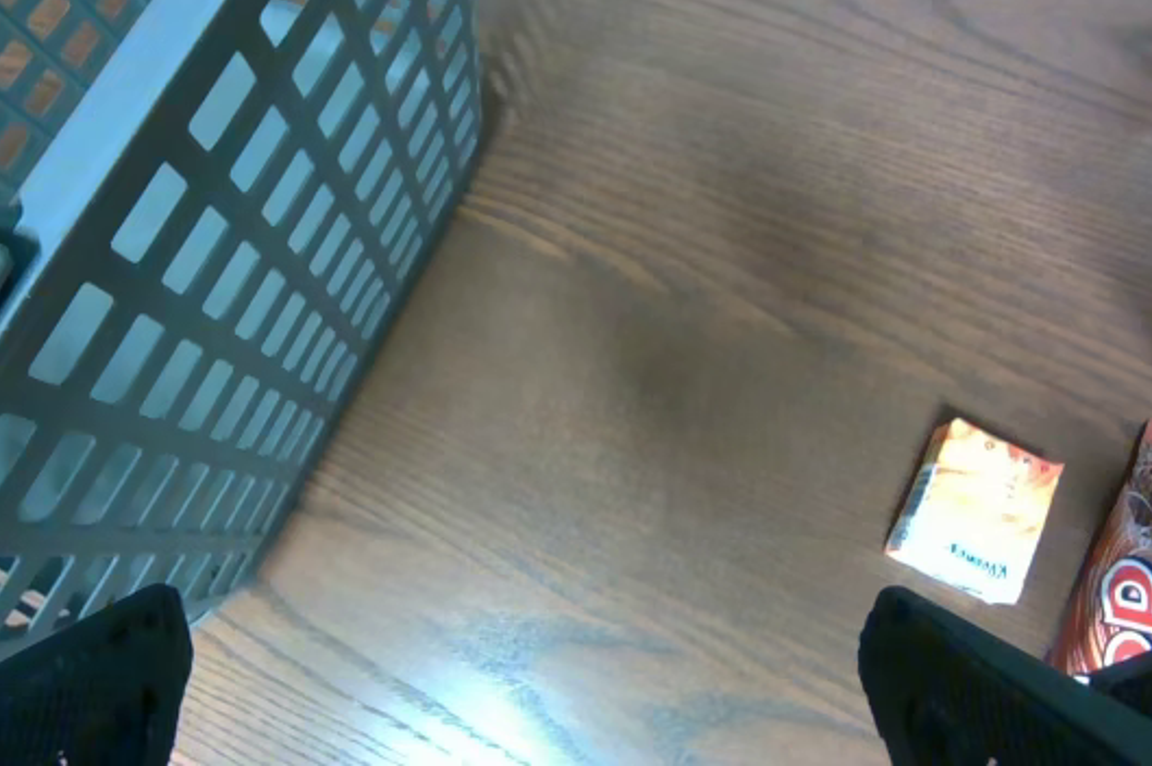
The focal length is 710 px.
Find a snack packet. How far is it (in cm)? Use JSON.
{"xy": [965, 534], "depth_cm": 32.8}
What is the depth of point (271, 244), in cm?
23.7
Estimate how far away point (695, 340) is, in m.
0.397
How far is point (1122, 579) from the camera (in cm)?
32.3
